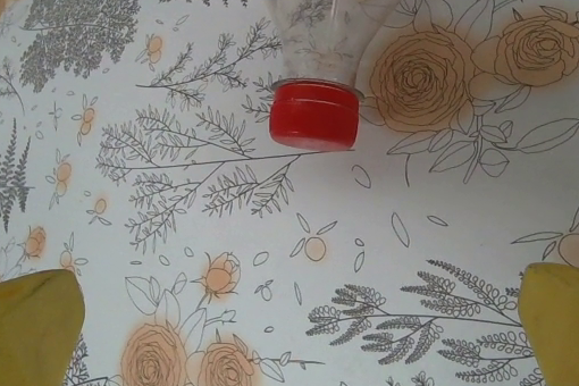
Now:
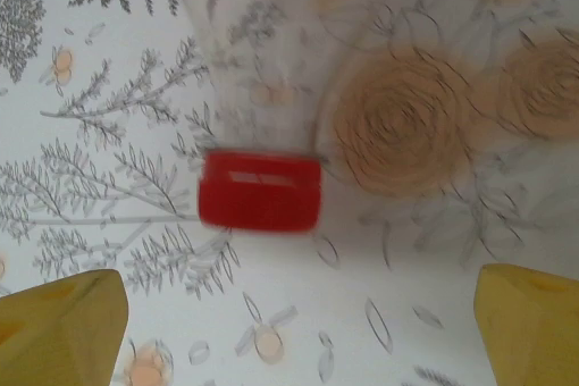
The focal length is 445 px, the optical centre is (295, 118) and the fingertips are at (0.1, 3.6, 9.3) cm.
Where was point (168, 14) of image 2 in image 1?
[240, 5]
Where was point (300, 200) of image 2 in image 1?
[345, 119]
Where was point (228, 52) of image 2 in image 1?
[288, 31]
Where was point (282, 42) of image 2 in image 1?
[329, 22]
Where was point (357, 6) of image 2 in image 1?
out of view
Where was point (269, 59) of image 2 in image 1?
[320, 35]
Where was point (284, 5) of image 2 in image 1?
out of view
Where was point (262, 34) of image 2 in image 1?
[314, 17]
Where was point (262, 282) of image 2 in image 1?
[311, 202]
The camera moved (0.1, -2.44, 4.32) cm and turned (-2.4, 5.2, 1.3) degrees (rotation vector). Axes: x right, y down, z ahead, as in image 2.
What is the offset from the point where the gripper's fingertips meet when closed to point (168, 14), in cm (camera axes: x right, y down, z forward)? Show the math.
In image 1: (240, 5)
Lens distortion: small
Without the rotation = (240, 5) rotated by (2.4, -5.2, -1.3) degrees = (195, -15)
Parallax in y = -15 - 14 = -29 px
Pixels from centre = -15 - 118 = -133 px
Depth = (focal length × move down - pixels from centre × move ahead) / parallax = (445 × (-2.44) - (-133) × 4.32) / (-29) = (-1085.8 - (-574.56)) / (-29) = -511.24 / (-29) = 17.6 cm
Right of the camera = (x - centre x) × depth / focal length = (168 - 295) × 17.6 / 445 = -5.0 cm
Down from the camera = (y - centre y) × depth / focal length = (14 - 118) × 17.6 / 445 = -4.1 cm
From the fingertips = (right, down, depth) - fingertips = (-5.0, -4.1, 17.6) - (0.1, 3.6, 9.3) = (-5.1, -7.7, 8.3) cm
Would the fingertips close on that exact spot? no
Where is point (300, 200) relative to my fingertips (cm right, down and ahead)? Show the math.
In image 1: (345, 119)
Lens distortion: small
Without the rotation = (345, 119) rotated by (2.4, -5.2, -1.3) degrees = (304, 100)
Parallax in y = 100 - 200 = -100 px
Pixels from centre = 100 - 118 = -18 px
Depth = (focal length × move down - pixels from centre × move ahead) / parallax = (445 × (-2.44) - (-18) × 4.32) / (-100) = (-1085.8 - (-77.76)) / (-100) = -1008.04 / (-100) = 10.1 cm
Right of the camera = (x - centre x) × depth / focal length = (300 - 295) × 10.1 / 445 = 0.1 cm
Down from the camera = (y - centre y) × depth / focal length = (200 - 118) × 10.1 / 445 = 1.9 cm
From the fingertips = (right, down, depth) - fingertips = (0.1, 1.9, 10.1) - (0.1, 3.6, 9.3) = (0.0, -1.7, 0.8) cm
Would the fingertips close on that exact spot? maybe
